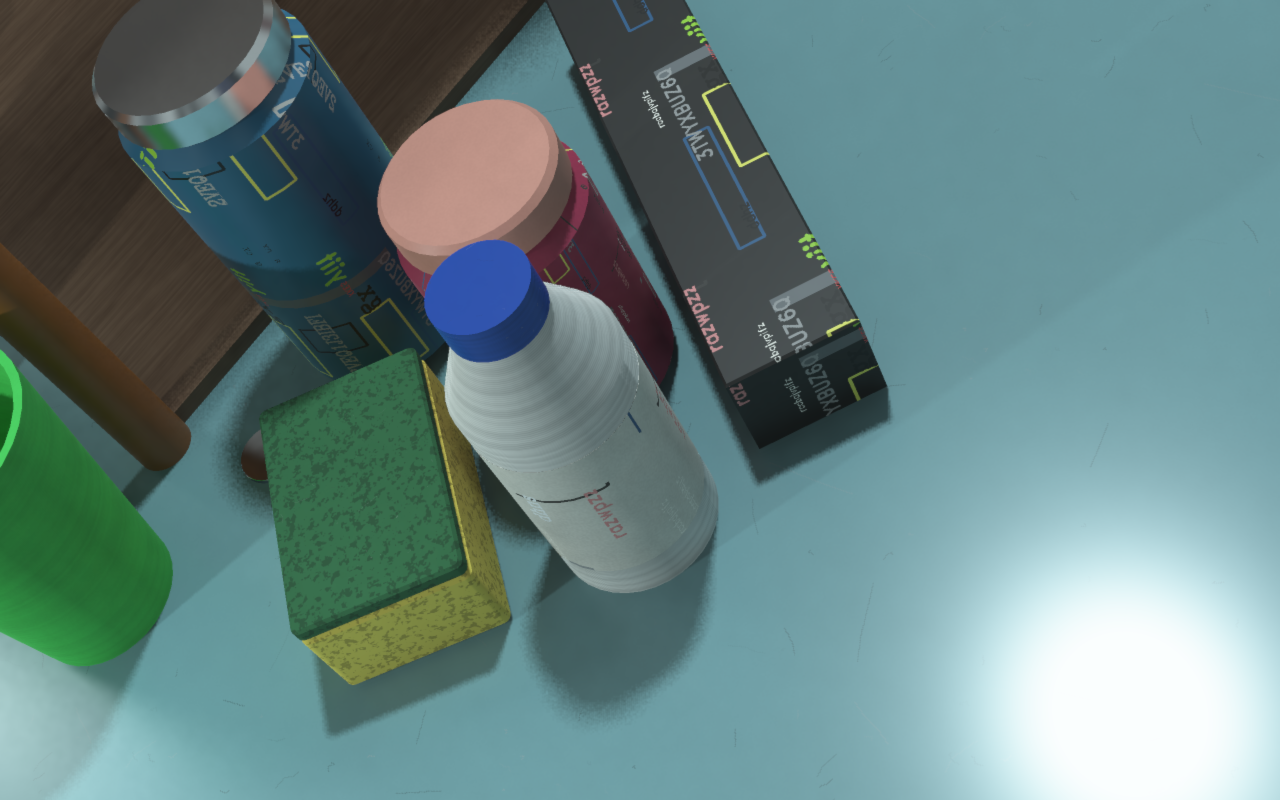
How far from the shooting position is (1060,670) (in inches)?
19.64

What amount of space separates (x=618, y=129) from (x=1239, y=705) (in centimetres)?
27.1

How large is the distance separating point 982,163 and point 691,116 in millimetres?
97

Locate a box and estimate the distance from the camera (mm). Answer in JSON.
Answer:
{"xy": [720, 215], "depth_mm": 576}

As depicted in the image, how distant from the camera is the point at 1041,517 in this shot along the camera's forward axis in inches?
20.68

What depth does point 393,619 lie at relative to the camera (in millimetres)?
548

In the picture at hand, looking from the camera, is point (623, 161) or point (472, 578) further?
point (623, 161)

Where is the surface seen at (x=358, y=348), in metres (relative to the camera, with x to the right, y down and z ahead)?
(-0.094, -0.017, 0.614)

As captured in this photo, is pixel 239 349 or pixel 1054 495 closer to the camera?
pixel 1054 495

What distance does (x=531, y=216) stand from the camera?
51.3cm

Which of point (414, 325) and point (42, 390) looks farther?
point (42, 390)

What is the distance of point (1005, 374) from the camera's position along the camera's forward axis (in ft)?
1.820

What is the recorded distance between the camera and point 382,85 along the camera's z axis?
2.327 feet

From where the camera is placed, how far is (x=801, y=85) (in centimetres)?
64.6

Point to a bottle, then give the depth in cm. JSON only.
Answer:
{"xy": [570, 420], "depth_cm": 48.6}

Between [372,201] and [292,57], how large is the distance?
0.056 m

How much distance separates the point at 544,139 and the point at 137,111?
118 mm

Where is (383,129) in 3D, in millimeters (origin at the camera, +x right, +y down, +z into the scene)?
(-97, -103, 696)

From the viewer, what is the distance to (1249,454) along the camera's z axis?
1.687ft
